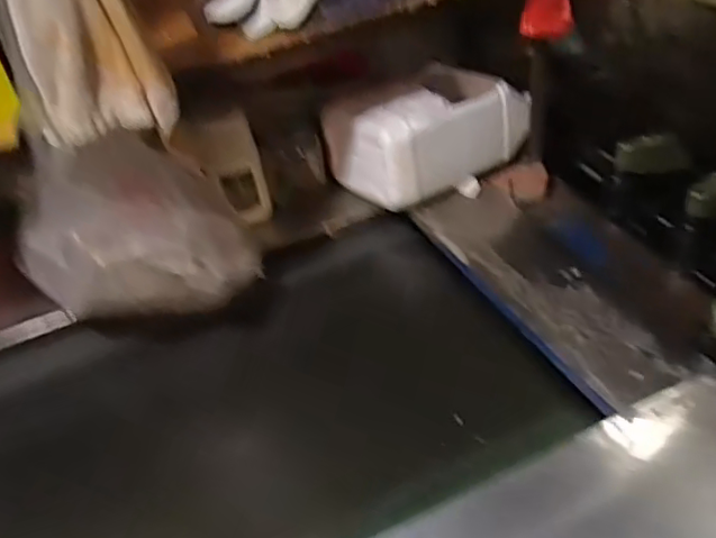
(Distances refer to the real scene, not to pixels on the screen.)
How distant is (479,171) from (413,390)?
42.1 centimetres

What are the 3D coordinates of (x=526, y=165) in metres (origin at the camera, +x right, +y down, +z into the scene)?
(0.261, -0.158, 1.057)

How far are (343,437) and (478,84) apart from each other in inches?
26.45

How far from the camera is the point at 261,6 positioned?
83.6 centimetres

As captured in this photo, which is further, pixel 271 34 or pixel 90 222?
pixel 271 34

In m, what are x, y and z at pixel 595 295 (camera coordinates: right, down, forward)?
(0.279, 0.031, 0.786)

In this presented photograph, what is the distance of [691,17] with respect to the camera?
2.394ft

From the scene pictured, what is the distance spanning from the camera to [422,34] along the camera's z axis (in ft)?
3.680

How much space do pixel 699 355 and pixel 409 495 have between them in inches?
13.41

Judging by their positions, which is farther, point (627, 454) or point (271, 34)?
point (271, 34)

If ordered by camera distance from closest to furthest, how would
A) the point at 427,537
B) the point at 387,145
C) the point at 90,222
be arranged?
the point at 427,537 < the point at 90,222 < the point at 387,145

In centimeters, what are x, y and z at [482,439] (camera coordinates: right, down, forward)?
(12.6, 17.2, 67.6)

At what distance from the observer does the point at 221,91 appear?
0.934 metres

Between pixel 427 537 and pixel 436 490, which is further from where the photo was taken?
pixel 436 490

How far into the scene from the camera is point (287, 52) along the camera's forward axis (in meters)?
0.802

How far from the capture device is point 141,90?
65.9cm

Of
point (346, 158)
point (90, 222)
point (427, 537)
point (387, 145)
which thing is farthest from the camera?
point (346, 158)

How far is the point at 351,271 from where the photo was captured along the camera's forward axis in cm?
91.0

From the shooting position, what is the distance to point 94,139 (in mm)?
671

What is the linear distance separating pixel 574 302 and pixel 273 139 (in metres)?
0.476

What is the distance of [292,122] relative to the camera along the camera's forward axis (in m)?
1.015

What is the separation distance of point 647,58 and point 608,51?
73mm

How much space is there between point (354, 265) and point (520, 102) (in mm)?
351
